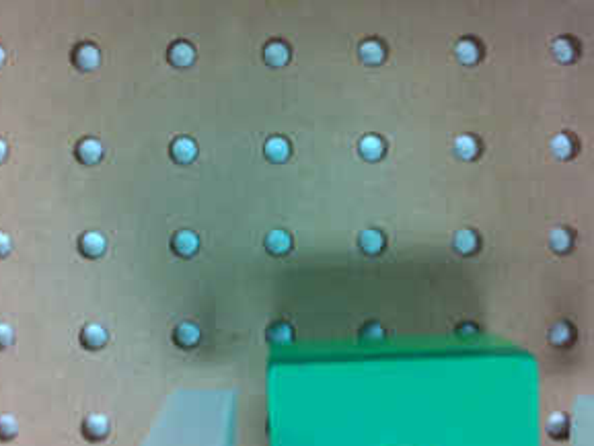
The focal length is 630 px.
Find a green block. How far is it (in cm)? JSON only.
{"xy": [420, 414], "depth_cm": 14.0}
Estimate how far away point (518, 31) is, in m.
0.165
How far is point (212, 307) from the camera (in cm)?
17.0
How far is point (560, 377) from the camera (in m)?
0.170
